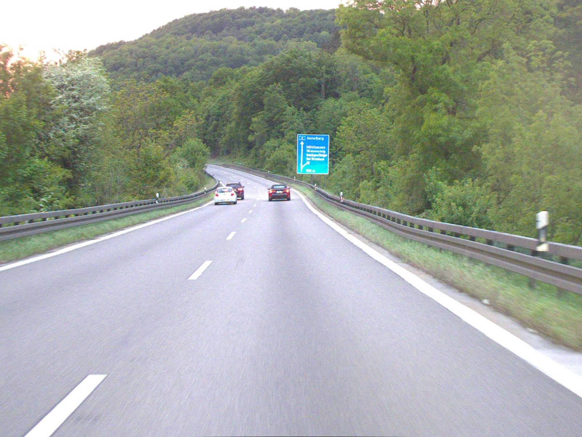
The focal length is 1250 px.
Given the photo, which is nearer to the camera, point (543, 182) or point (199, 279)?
point (199, 279)

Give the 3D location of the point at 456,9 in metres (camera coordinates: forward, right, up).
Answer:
(76.51, 10.19, 12.73)

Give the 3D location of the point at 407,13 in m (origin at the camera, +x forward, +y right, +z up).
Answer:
(75.65, 7.07, 12.35)

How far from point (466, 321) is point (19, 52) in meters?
42.4

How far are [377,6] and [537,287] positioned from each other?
199 feet

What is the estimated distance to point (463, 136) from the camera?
73.6 meters

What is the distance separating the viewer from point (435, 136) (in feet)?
244

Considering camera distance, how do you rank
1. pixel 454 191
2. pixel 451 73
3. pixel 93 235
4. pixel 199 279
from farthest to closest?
pixel 451 73 > pixel 454 191 > pixel 93 235 > pixel 199 279

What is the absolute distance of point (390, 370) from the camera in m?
11.1

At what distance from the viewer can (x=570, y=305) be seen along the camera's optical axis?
1519 centimetres

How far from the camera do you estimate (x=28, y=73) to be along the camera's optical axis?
5660 cm

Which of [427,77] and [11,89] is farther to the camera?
[427,77]

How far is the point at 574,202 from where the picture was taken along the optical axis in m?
45.1

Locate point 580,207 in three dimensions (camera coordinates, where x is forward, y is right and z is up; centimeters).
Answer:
(4494, 1044, 41)

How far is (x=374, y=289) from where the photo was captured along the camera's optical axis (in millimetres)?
20316

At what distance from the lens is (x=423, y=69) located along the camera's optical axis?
77962 millimetres

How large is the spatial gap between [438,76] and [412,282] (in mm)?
55140

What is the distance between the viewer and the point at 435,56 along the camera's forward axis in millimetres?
75417

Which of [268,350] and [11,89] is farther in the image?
[11,89]

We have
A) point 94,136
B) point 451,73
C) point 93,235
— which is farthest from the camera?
point 451,73

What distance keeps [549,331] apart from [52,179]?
41829mm

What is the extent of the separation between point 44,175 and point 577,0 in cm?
2310

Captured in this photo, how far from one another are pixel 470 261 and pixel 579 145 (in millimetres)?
23778
